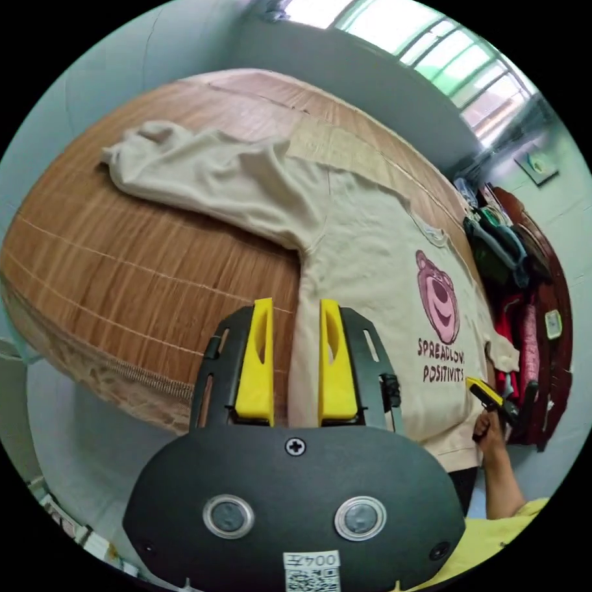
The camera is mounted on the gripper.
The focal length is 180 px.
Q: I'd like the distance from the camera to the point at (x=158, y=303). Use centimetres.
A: It's about 17.7 cm away.
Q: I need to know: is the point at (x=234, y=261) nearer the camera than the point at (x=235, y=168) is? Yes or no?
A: yes
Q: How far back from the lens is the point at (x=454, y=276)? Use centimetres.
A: Approximately 47.2 cm.
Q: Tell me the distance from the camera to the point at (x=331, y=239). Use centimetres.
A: About 29.0 cm.
